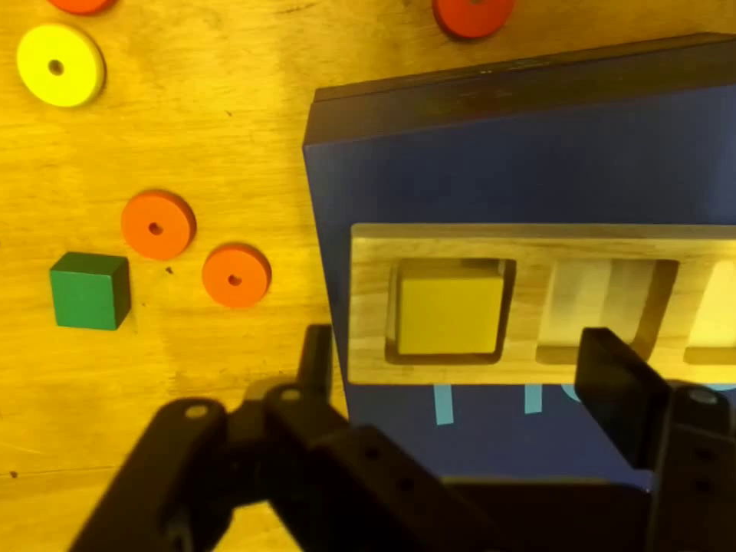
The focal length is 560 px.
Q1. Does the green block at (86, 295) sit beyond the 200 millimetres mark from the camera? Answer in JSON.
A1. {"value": true}

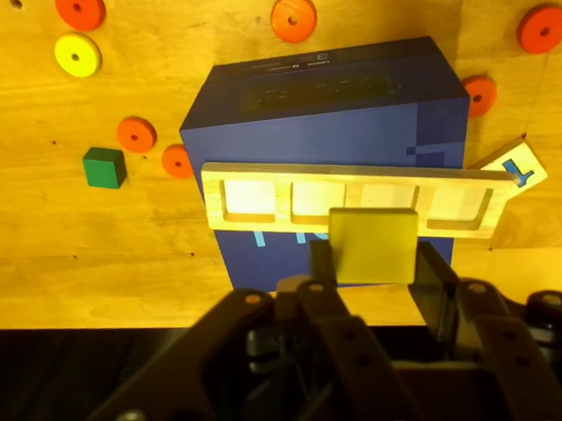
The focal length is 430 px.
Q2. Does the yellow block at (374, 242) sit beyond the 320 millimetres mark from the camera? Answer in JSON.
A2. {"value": false}

